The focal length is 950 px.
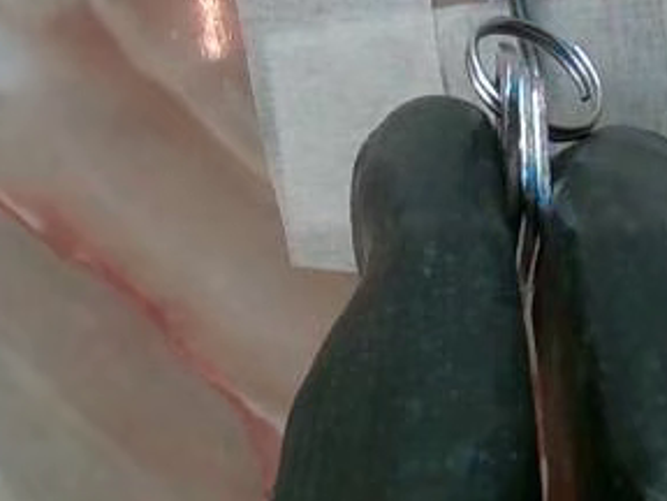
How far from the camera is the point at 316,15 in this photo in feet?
0.417

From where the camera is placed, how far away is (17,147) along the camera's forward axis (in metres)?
0.175

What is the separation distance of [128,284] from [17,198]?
1.07 inches

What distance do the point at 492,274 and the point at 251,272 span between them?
0.093 meters

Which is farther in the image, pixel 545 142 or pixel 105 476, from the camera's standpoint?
pixel 105 476

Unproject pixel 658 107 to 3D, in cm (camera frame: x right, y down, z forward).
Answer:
(3.9, -1.7, 10.8)

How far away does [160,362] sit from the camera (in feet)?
0.607

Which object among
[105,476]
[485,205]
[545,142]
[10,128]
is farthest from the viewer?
[105,476]

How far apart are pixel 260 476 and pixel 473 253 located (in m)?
0.124

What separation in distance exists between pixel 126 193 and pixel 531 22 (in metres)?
0.083

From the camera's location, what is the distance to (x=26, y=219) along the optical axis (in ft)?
0.605

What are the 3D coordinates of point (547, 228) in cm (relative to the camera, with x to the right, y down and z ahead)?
(2.2, -0.2, 9.4)

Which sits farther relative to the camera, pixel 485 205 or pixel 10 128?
pixel 10 128

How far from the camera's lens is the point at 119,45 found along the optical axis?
15.0cm

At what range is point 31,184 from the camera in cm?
17.8

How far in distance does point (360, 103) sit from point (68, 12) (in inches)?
2.13

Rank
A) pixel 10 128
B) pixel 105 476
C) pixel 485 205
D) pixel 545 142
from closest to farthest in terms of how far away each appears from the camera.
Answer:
pixel 485 205
pixel 545 142
pixel 10 128
pixel 105 476

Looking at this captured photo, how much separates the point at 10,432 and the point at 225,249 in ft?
0.306

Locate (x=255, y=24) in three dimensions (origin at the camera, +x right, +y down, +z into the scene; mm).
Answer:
(-11, -32, 133)

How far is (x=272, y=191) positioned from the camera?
148 millimetres

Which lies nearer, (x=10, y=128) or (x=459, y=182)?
(x=459, y=182)

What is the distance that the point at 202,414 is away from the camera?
186 mm

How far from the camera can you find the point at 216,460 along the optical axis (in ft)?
0.627
